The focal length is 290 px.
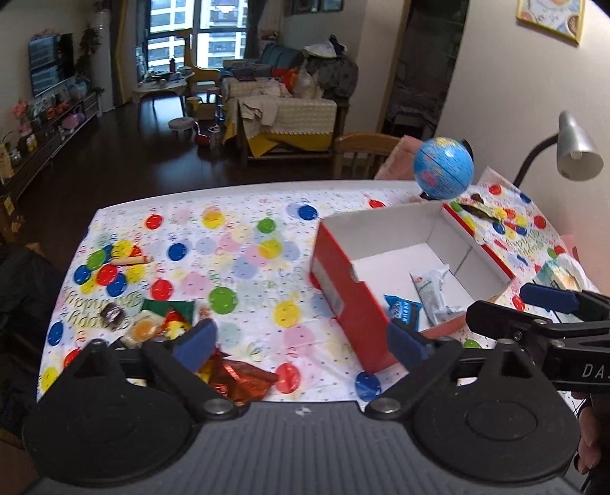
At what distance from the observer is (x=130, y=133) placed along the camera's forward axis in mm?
2631

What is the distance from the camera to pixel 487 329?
0.432 feet

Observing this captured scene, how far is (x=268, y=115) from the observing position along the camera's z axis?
1793mm

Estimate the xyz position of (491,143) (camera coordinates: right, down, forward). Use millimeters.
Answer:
(774, -452, 919)

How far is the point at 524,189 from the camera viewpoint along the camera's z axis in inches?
31.73

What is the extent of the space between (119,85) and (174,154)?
8.709 feet

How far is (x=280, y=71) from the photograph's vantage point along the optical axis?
2.397 metres

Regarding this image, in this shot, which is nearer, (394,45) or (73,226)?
(73,226)

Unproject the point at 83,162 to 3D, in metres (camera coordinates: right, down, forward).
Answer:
(-2.180, -0.915, 2.113)

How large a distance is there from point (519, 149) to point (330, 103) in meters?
1.426

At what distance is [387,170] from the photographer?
102.3 centimetres

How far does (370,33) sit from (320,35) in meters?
0.881

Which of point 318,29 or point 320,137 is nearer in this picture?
point 320,137

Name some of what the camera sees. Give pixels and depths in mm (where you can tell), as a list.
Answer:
- blue globe [444,167]: 500 mm
- spotted tablecloth [248,243]: 514 mm
- silver-white packet [432,291]: 433 mm
- red box [343,289]: 385 mm
- tan stick [131,260]: 441 mm
- desk lamp [575,149]

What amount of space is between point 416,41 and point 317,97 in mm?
2803

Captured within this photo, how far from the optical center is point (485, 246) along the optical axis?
1.412 ft

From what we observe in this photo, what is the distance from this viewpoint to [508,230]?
2.133ft
